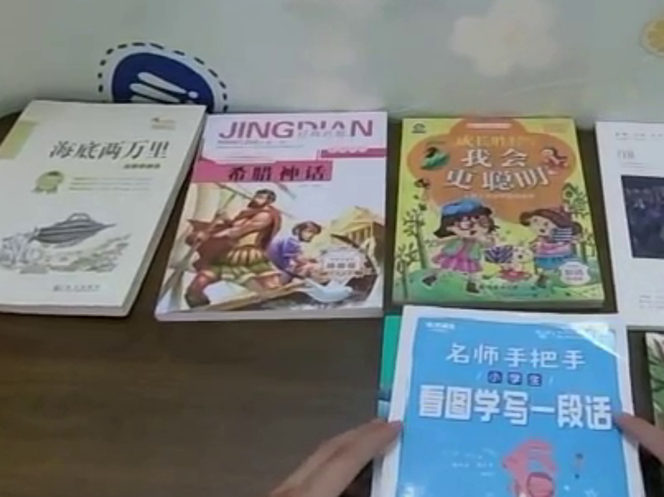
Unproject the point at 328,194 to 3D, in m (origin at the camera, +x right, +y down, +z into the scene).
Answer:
(-0.003, -0.053, 0.674)

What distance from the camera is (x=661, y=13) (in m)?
0.573

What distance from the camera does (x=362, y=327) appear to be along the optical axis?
1.923 ft

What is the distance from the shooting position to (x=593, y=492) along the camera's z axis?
0.469 meters

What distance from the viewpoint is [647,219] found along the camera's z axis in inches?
24.76

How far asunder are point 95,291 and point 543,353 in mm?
335

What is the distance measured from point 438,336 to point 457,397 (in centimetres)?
5.0

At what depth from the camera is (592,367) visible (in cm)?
51.8

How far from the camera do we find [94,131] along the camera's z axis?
749 mm

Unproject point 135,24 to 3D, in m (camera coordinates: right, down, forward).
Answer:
(-0.171, -0.219, 0.686)

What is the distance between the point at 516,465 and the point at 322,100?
1.343 ft

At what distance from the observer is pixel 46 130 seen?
2.496ft

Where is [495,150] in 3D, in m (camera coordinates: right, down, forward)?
(0.149, -0.099, 0.691)

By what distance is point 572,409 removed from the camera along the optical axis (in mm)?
502

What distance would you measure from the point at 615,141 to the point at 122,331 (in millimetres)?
460

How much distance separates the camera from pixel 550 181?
658 mm
